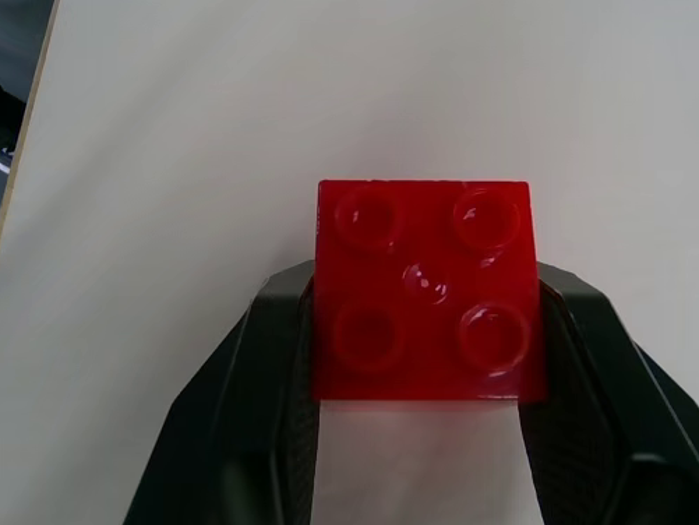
Input: What's the depth to the red brick at (424, 286) in cm? Round it.
Output: 8 cm
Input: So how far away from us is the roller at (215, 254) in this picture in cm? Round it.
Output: I can't tell, because I don't see any roller.
